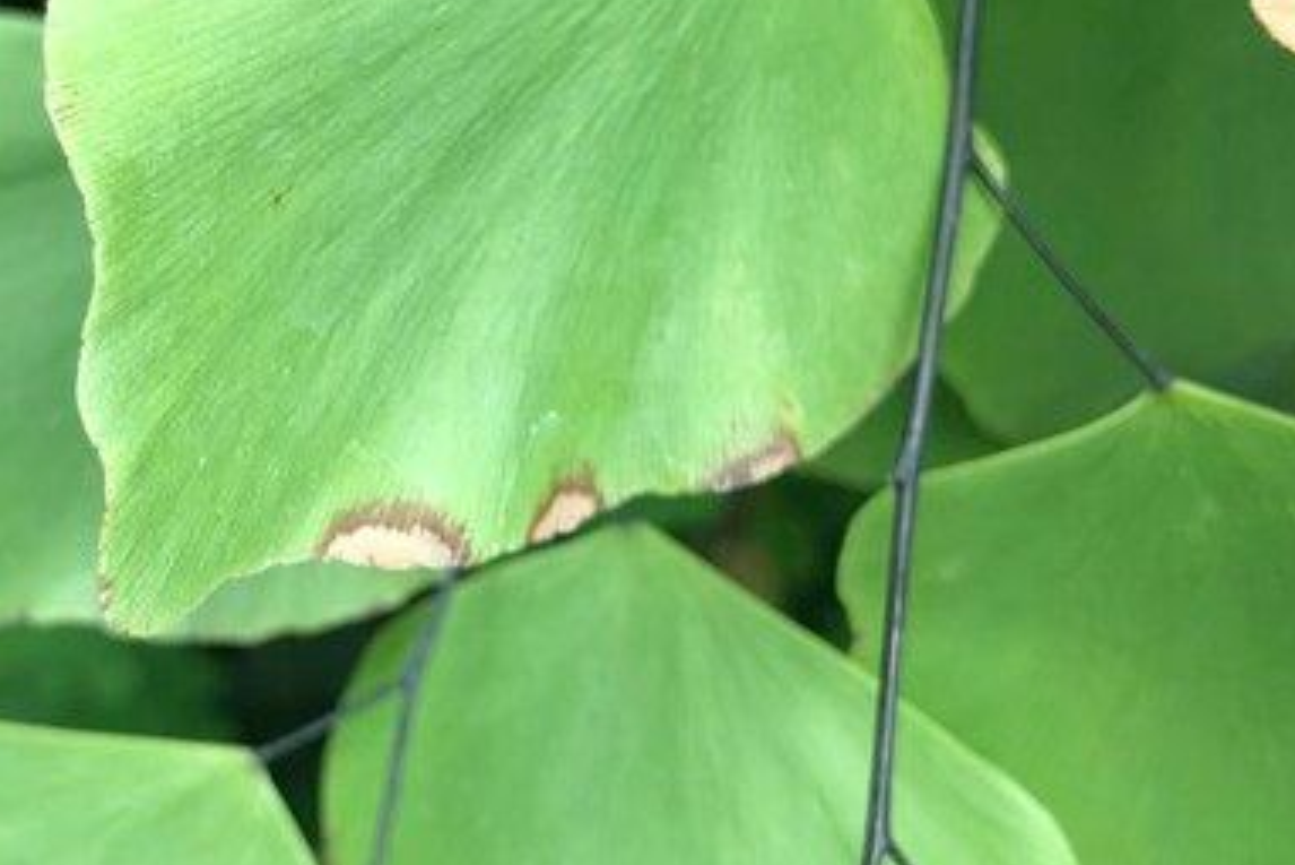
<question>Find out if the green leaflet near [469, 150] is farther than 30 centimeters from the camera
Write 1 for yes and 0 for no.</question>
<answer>0</answer>
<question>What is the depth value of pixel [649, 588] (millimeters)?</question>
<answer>210 millimeters.</answer>
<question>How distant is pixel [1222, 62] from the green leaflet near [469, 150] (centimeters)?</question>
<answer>My estimate is 5.8 centimeters.</answer>
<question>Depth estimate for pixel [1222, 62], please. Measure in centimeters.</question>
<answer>About 21.3 centimeters.</answer>
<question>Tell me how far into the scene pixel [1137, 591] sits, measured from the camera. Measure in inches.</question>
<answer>About 7.9 inches from the camera.</answer>
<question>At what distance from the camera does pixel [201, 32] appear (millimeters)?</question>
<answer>Roughly 175 millimeters.</answer>
